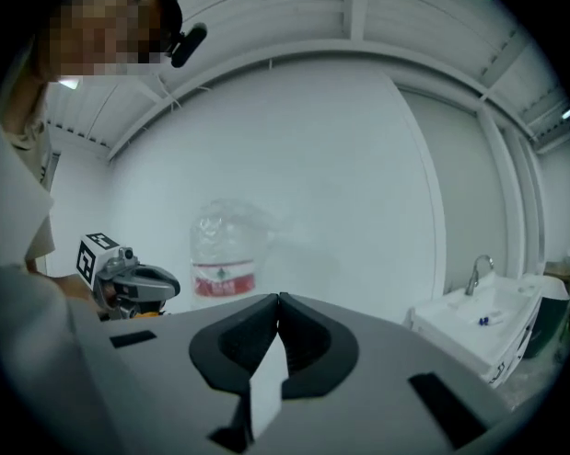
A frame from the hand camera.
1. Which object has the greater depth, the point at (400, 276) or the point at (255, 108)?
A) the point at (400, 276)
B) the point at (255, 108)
B
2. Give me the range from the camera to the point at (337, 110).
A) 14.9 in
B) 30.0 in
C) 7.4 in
B
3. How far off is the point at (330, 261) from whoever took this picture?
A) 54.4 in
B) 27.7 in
B
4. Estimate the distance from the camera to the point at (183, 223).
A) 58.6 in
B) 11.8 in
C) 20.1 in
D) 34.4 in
D
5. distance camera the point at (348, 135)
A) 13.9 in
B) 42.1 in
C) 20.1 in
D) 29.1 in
D
